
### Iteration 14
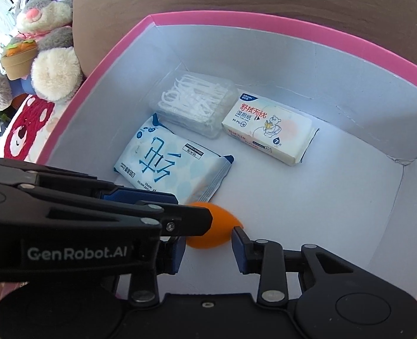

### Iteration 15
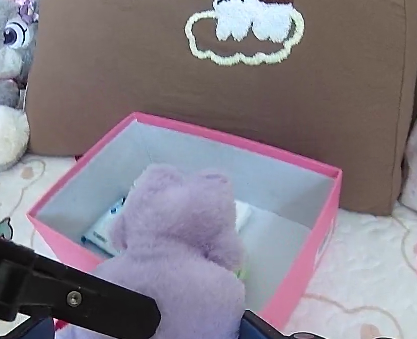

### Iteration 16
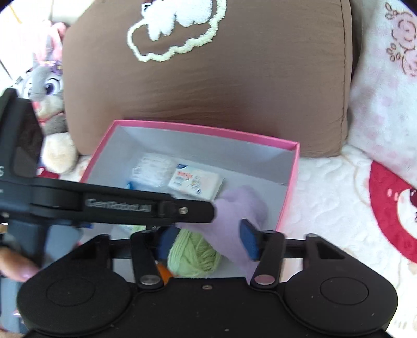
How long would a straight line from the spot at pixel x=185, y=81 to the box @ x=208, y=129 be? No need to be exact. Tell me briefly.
About 68 mm, straight-line.

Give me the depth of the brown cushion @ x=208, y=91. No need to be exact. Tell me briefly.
Around 210 mm.

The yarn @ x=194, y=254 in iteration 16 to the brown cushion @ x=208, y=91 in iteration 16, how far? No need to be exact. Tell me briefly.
185 mm or so.

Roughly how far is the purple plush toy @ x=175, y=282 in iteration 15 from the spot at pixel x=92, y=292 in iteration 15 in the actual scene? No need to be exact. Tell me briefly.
It comes to 31 mm.

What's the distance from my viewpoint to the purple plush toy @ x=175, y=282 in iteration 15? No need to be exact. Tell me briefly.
123 mm.

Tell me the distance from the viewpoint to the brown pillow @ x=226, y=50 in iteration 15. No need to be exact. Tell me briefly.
433 mm, roughly.

